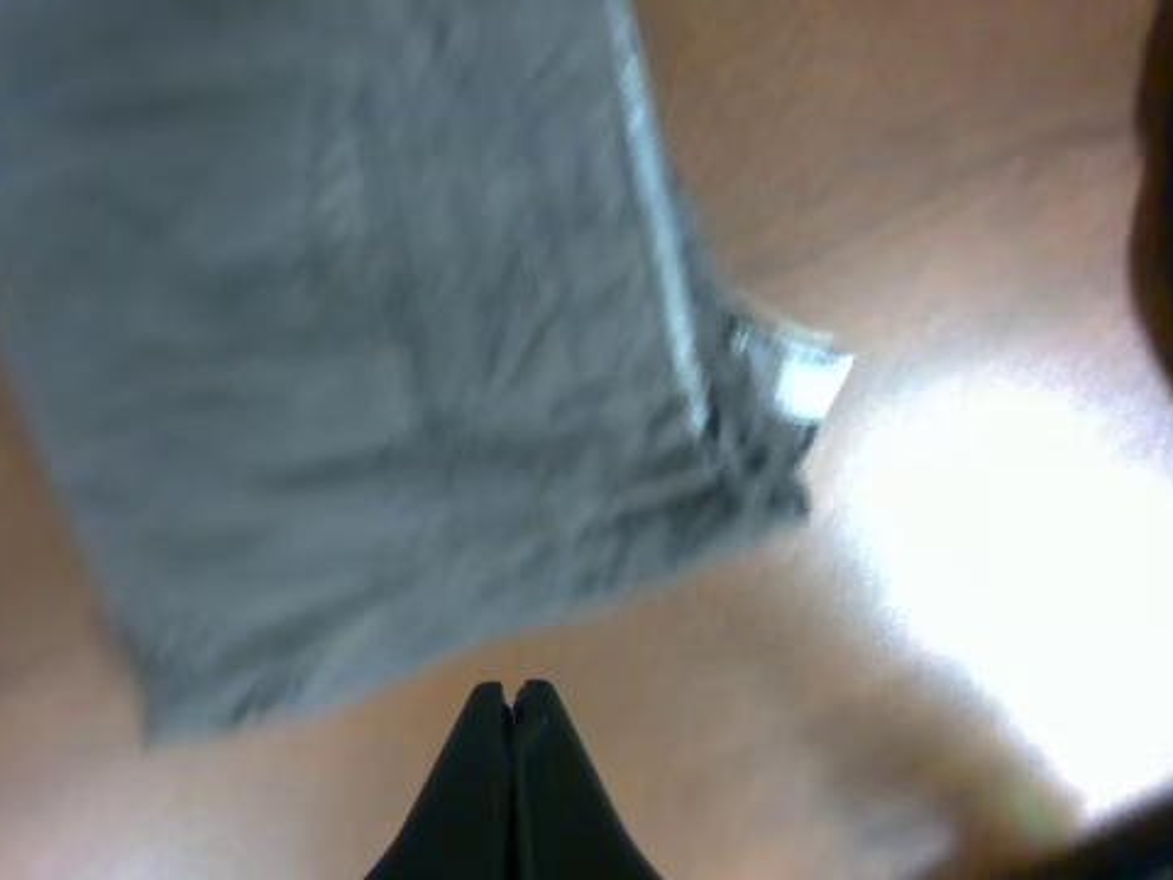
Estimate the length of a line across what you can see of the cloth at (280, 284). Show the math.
Actual size ≈ 26.7 cm
Opposite edges: (13, 388), (656, 140)
Size in the image = sqrt((656 - 13)^2 + (388 - 140)^2) = 689 px
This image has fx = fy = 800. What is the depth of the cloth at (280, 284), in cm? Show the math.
Distance from the camera = focal length * actual size / size in the image = 800 * 26.7 / 689 = 31.0 cm
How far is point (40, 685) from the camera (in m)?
0.330
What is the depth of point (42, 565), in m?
0.323
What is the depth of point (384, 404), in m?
0.305
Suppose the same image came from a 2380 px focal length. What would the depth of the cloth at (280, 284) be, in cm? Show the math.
Distance from the camera = focal length * actual size / size in the image = 2380 * 26.7 / 689 = 92.2 cm
